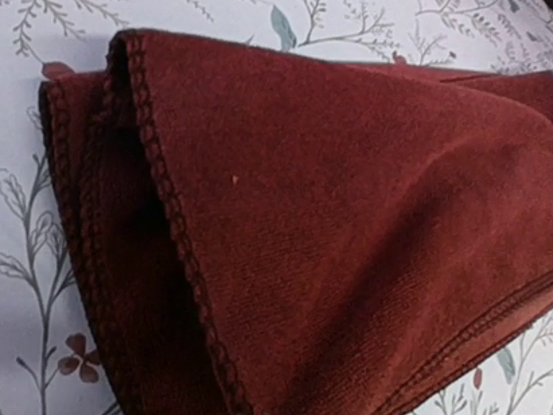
Which has the larger depth value, the surface at (195, 303) or the surface at (359, 103)?

surface at (359, 103)

Which has the larger depth value, the surface at (367, 42) or the surface at (252, 263)?

surface at (367, 42)

How far off is the surface at (279, 345) from whoever took this picture (cm)?

12.0

Looking at this photo, what's the depth of the surface at (304, 322) (cm)?

12.6

Depth of the surface at (237, 291) from the viewer (cm)?

11.9

How far is the surface at (367, 42) away from the surface at (237, 291) (cm)?

16.5

